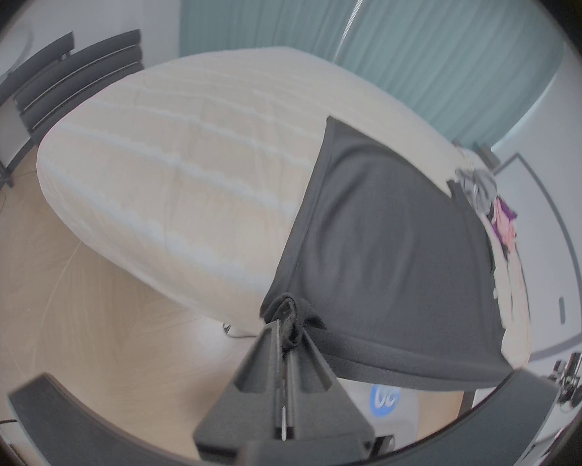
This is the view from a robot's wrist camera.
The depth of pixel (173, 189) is 5.8 inches.
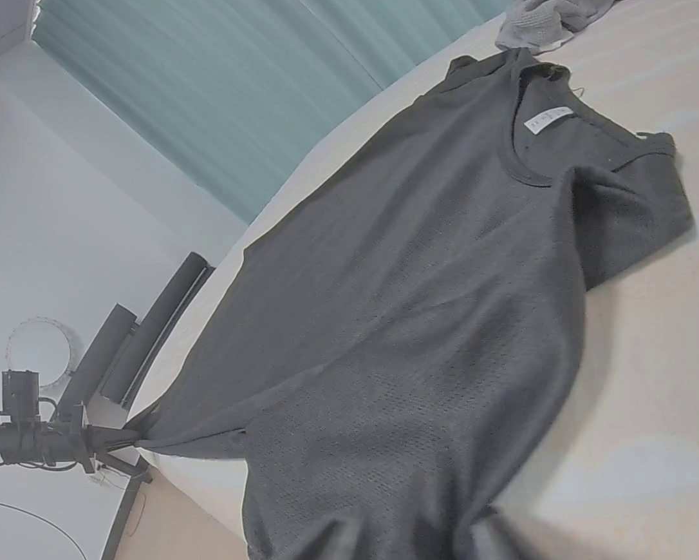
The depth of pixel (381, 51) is 59.5 inches.
